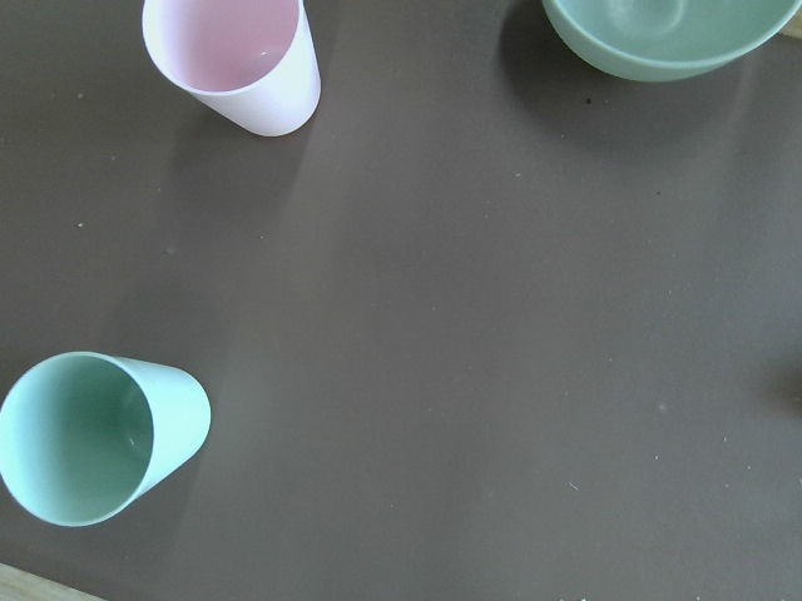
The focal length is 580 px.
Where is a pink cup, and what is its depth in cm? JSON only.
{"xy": [241, 55], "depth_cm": 34.0}
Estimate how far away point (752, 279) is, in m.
0.32
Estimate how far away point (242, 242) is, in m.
0.34
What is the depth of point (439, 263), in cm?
33.0
